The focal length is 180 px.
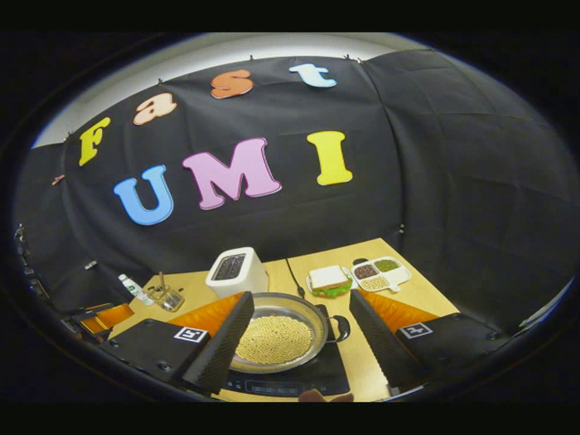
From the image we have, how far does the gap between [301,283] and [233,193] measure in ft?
1.543

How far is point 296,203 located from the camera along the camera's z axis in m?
0.753

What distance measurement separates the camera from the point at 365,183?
0.750 m

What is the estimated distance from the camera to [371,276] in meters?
0.487

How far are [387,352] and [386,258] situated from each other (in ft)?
1.931

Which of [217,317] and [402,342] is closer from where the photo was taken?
[402,342]

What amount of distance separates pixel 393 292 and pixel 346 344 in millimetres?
219

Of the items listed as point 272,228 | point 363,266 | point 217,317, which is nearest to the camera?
point 217,317

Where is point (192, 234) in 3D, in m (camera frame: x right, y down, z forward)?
(-0.456, 0.081, 0.759)

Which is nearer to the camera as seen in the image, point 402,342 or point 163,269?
point 402,342

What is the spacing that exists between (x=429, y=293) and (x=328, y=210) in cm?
55.7

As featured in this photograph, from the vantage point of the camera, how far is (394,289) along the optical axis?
0.403 meters

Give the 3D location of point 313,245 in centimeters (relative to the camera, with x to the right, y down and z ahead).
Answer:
(11.0, 14.6, 83.3)

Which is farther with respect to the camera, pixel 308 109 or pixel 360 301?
pixel 308 109

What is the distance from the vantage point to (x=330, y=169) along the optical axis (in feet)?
2.349

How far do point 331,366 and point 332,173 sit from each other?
73.4cm

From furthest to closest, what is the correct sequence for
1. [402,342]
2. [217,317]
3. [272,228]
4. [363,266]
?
[272,228], [363,266], [217,317], [402,342]

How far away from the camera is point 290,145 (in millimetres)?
668

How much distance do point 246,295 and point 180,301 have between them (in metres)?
0.618

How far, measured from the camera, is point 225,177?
0.688 metres

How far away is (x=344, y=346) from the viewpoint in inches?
10.81

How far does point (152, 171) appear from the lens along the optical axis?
0.632m

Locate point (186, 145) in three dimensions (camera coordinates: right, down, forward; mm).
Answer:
(-447, -364, 621)
